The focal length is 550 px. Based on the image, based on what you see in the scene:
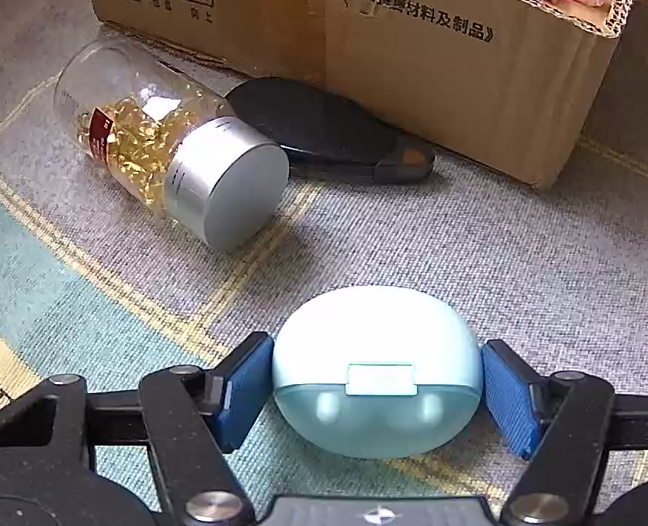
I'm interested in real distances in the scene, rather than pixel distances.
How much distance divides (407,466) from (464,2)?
0.459ft

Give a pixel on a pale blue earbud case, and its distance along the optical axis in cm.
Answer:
(379, 370), 12.2 cm

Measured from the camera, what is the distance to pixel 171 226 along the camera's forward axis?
0.640ft

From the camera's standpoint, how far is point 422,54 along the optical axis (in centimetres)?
17.5

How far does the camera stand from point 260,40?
21.2cm

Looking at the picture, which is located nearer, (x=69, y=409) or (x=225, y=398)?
(x=69, y=409)

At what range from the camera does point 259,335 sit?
13.7 centimetres

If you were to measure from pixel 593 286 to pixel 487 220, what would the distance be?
46mm

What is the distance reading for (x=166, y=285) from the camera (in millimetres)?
183

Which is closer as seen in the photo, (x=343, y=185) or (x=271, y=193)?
(x=271, y=193)

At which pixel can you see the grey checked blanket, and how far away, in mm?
(619,230), 190 mm

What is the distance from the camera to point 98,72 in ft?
0.590

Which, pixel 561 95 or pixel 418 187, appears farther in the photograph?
pixel 418 187

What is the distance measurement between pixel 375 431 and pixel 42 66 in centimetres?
24.9

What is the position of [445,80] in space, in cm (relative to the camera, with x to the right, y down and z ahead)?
(4.1, -6.3, 17.8)

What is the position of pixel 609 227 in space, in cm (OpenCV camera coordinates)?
(10.9, -1.3, 19.1)

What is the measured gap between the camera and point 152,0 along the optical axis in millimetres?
227

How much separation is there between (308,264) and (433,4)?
9.5 cm

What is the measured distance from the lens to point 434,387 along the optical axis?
0.120 metres

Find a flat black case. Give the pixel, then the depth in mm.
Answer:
[322,126], 203 mm
